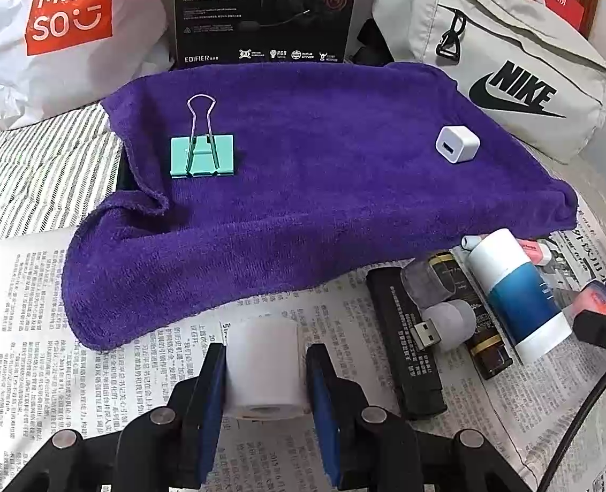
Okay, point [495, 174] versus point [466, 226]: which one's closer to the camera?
Point [466, 226]
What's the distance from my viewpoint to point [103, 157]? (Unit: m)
0.220 metres
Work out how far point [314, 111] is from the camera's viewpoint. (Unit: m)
0.282 metres
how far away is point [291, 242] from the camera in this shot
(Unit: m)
0.144 metres
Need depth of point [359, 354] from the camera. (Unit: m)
0.146 metres
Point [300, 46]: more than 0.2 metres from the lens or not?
Yep
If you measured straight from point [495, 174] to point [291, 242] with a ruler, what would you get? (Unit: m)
0.236 metres
